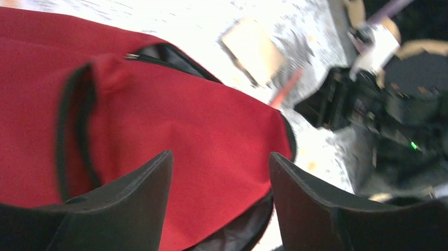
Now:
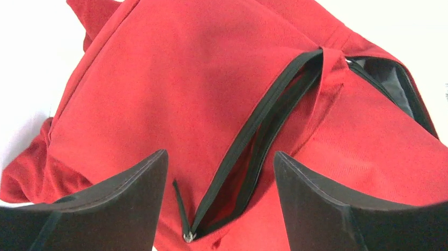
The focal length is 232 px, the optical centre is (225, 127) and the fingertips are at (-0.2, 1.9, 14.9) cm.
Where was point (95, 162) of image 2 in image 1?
out of view
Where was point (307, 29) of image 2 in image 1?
[87, 44]
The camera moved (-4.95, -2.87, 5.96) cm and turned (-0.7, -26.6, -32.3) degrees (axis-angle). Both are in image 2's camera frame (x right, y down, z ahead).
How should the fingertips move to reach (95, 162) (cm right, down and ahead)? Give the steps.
In image 1: out of view, so can't triangulate
Estimated depth ≈ 20.1 cm
Right of the camera ≈ -11.4 cm
Down from the camera ≈ 3.1 cm
Offset = (right, down, depth) − fingertips = (-11.4, 3.1, 20.1) − (-0.2, 1.9, 14.9) = (-11.2, 1.2, 5.2) cm
If I closed now, would that point be between the fingertips? no
